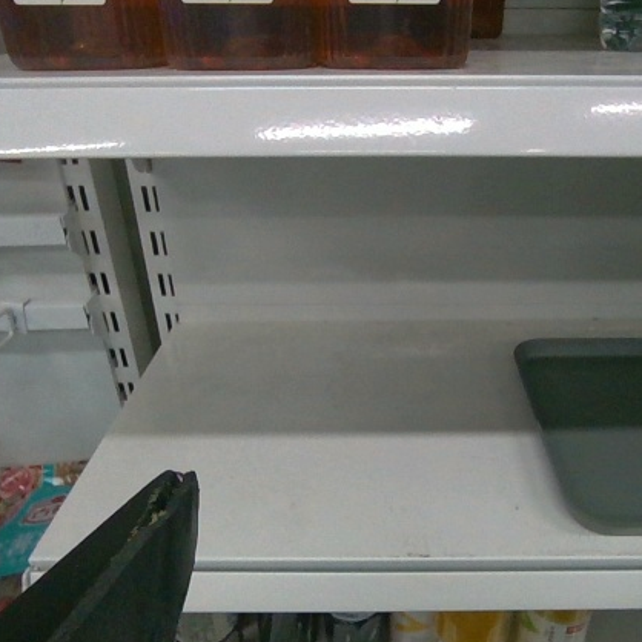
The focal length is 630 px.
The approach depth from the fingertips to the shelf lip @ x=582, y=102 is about 19.8 cm.
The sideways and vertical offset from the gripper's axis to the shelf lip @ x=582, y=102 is 7.3 cm right and 2.7 cm up.
